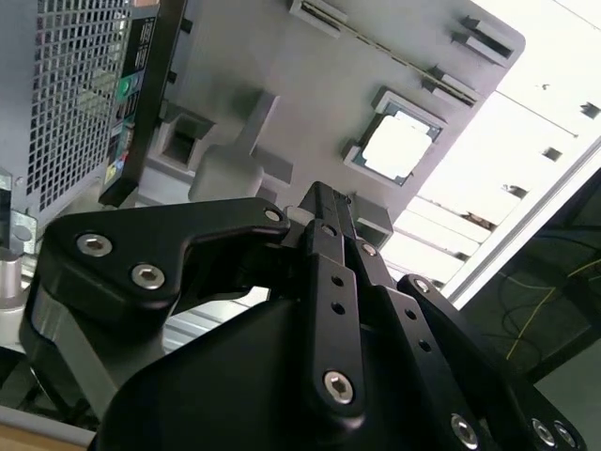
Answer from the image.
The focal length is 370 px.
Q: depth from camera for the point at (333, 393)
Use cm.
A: 6.3 centimetres from the camera.
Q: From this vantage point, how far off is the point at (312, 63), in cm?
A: It's roughly 27.2 centimetres from the lens.
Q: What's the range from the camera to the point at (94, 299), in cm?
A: Estimated at 6.8 centimetres.
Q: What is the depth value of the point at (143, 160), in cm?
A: The point at (143, 160) sits about 30.8 centimetres away.
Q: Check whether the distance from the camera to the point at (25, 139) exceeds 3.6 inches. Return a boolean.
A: true
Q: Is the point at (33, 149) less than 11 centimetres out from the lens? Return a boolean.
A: false
